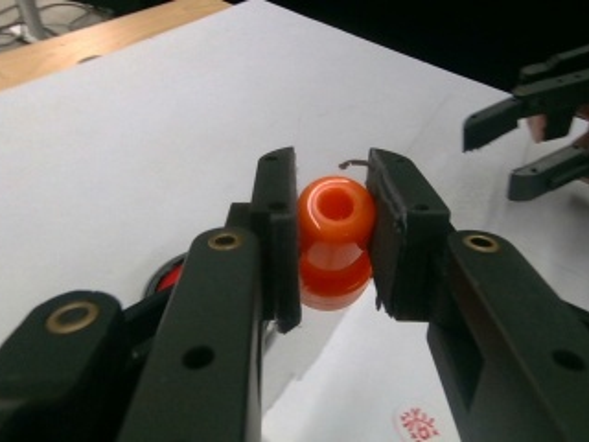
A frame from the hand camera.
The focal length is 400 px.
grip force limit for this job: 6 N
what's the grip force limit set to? the grip force limit is 6 N.
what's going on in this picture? a dark gripper is holding a shiny orange object between its jaws above a white surface, with another dark gripper partly visible at the right.
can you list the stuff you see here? there's a dark gripper, a shiny orange object, a white surface, a small red printed mark, a round red and black thing, part of a second gripper and some cables.
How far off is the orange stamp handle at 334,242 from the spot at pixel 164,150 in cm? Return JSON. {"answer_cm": 23.7}
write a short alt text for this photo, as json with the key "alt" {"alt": "dark gripper jaws holding a glossy orange object over a white surface with a red printed mark"}
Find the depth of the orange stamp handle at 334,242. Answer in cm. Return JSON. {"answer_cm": 9.7}
